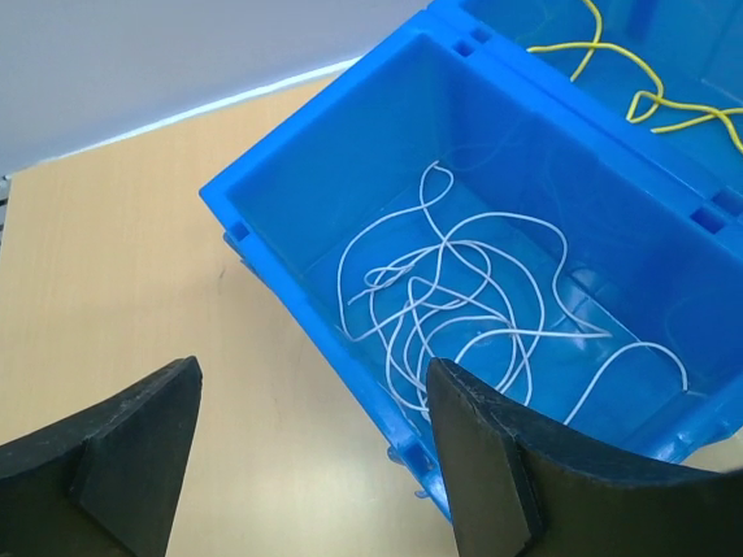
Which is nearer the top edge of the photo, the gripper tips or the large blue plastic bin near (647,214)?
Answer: the large blue plastic bin near (647,214)
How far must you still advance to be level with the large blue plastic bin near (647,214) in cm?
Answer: 7.9 cm
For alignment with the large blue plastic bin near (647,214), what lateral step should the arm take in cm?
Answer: 13.5 cm right
